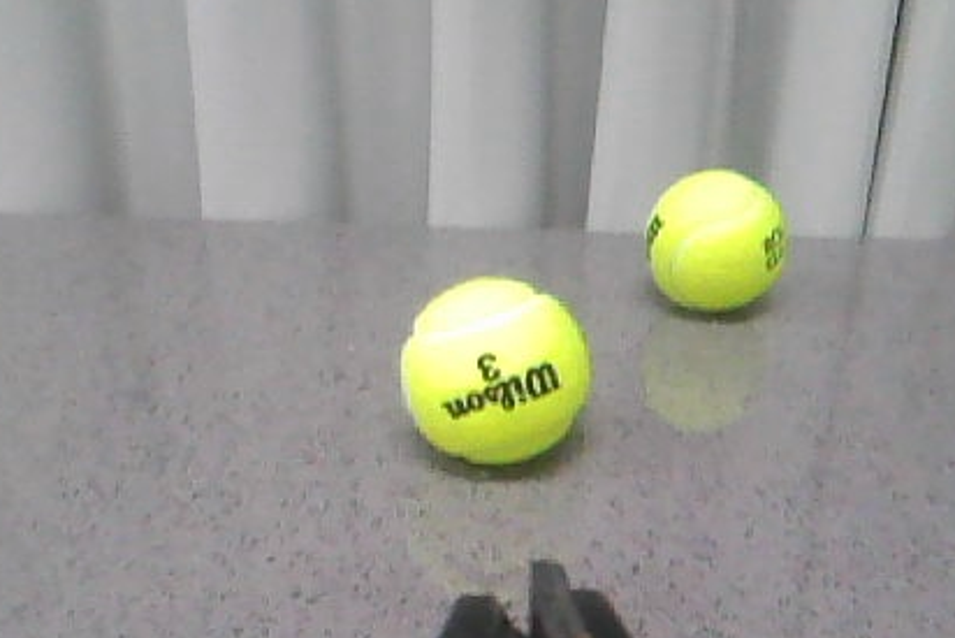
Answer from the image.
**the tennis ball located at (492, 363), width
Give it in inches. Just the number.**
2.7

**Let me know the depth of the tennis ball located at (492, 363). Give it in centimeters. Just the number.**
39.7

